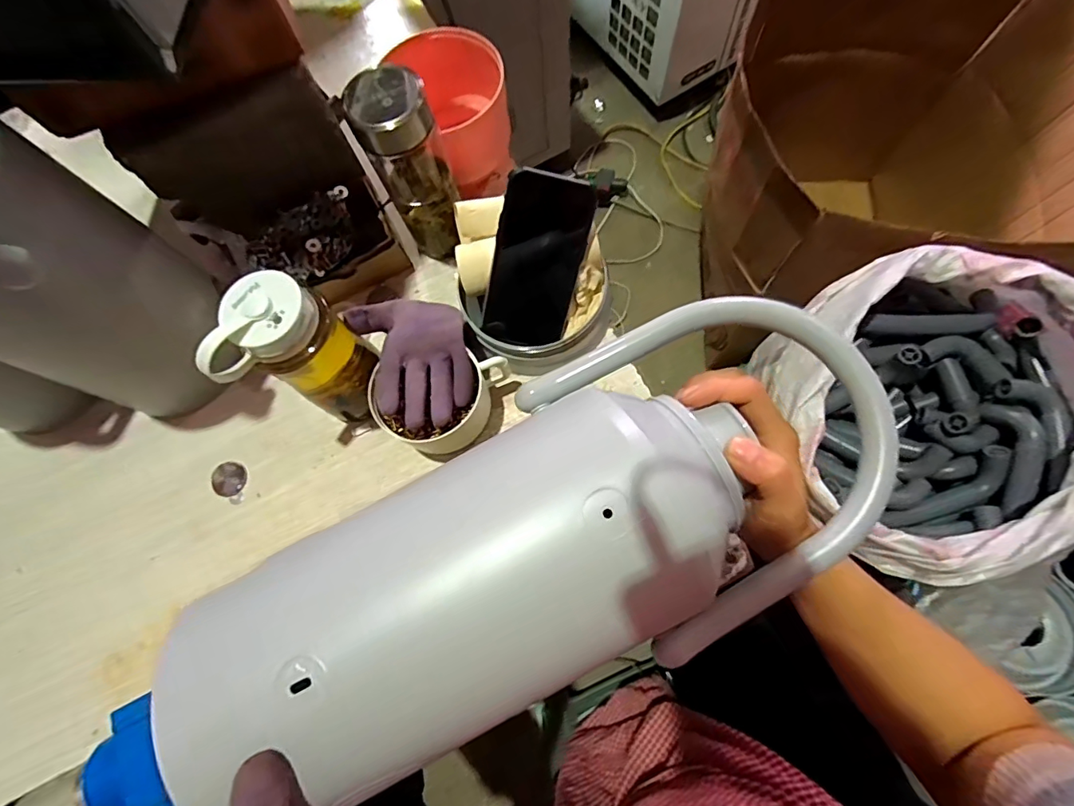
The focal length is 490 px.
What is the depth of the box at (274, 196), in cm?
50.1
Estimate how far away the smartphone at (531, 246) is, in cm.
47.6
